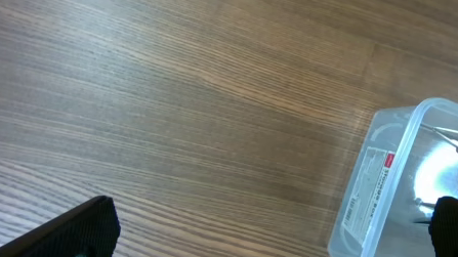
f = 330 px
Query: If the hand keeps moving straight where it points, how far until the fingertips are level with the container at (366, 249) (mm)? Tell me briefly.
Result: 101 millimeters or so.
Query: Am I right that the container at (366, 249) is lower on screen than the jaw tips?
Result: Yes.
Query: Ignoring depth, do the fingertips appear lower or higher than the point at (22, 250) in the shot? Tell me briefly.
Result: The fingertips are higher in the shot.
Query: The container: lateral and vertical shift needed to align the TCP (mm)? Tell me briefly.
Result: Approximately 68 millimeters right and 140 millimeters down.
